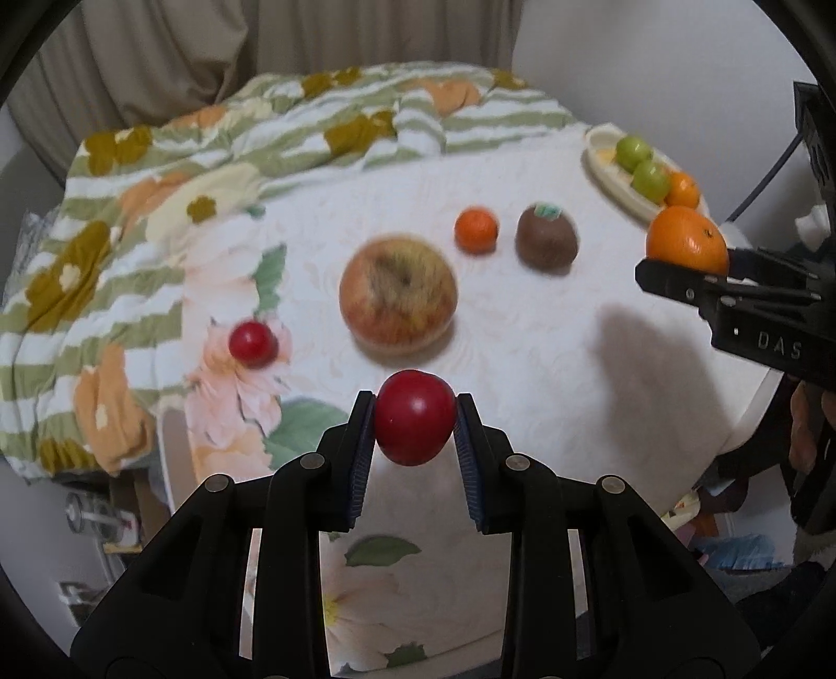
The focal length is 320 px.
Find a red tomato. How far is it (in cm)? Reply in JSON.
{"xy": [416, 404], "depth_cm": 10.4}
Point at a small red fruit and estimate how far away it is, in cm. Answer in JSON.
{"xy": [254, 345], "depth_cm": 19.2}
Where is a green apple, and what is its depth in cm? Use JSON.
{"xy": [631, 149], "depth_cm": 31.2}
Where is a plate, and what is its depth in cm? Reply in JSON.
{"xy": [602, 140], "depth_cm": 35.0}
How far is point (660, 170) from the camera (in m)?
0.28
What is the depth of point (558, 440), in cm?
18.6
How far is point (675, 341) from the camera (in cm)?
22.3
